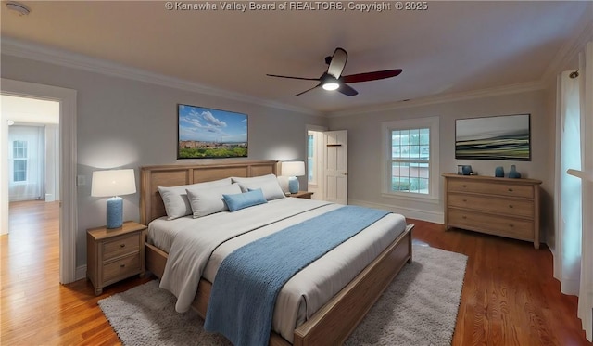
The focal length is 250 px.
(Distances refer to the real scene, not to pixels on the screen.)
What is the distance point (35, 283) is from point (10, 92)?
75.0 inches

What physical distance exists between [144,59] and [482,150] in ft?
16.7

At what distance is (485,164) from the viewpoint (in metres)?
4.25

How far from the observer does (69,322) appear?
2.06 metres

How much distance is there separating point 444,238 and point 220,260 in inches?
141

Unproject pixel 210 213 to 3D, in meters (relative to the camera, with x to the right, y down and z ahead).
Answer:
(-1.02, 0.48, 3.01)

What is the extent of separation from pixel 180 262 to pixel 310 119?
4.33 meters

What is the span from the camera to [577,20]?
78.3 inches

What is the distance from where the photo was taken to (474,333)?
1937 mm

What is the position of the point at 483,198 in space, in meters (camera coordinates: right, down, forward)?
(2.93, 0.41, 3.97)

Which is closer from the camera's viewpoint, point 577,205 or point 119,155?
point 577,205

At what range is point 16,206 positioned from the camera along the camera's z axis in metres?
6.18

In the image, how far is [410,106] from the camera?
196 inches

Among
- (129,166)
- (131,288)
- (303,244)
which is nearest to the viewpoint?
(303,244)

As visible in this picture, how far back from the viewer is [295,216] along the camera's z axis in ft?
9.64

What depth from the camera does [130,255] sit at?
2.68 metres

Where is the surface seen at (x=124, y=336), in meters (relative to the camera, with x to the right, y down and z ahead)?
(-1.28, 1.22, 1.89)

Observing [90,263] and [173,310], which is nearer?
[173,310]

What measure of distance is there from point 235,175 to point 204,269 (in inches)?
90.6

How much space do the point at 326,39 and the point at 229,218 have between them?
6.72 feet

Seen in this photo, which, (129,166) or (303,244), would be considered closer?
(303,244)

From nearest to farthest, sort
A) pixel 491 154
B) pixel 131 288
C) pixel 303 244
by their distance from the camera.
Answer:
pixel 303 244, pixel 131 288, pixel 491 154

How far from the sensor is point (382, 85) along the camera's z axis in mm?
3783
